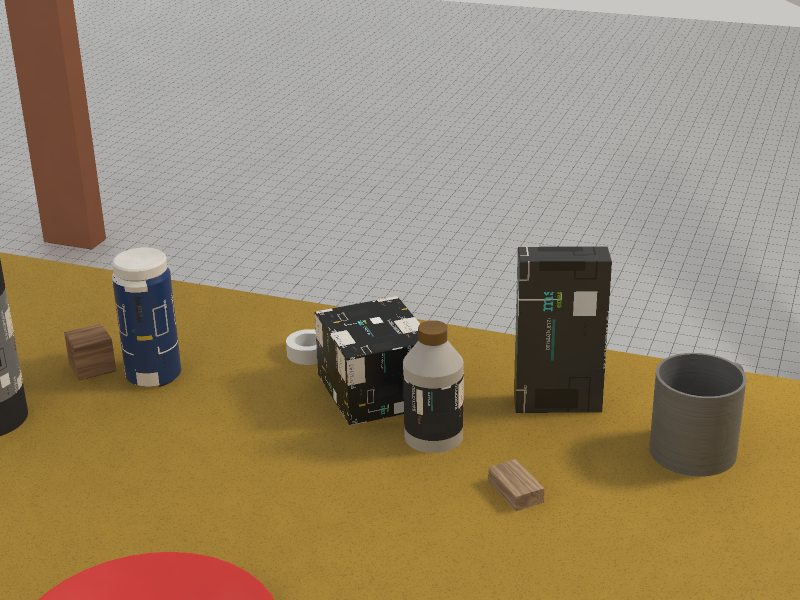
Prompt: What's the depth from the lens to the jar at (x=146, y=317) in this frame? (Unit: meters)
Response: Approximately 1.39 m

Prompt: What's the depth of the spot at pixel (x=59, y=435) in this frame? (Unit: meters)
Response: Approximately 1.35 m

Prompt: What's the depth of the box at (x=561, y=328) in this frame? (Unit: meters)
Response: Approximately 1.32 m

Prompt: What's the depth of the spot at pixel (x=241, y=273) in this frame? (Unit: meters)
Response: Approximately 3.38 m

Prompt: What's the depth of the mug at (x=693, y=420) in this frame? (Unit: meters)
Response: Approximately 1.24 m

